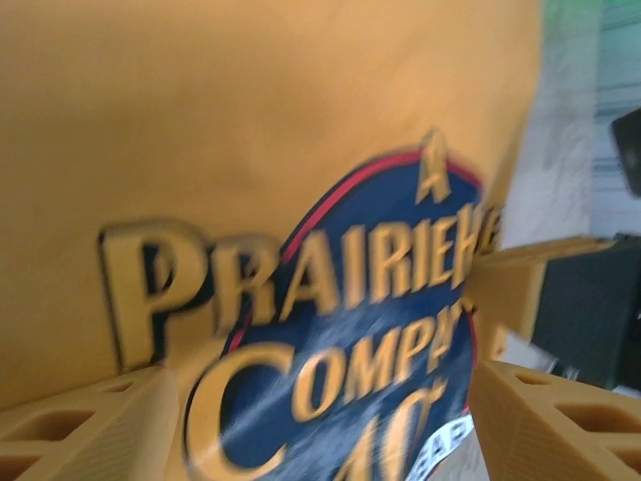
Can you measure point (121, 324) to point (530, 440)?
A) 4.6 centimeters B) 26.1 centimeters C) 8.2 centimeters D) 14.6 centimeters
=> C)
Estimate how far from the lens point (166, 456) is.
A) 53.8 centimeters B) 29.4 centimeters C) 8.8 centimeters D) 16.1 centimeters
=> C)
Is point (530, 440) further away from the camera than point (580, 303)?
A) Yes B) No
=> B)
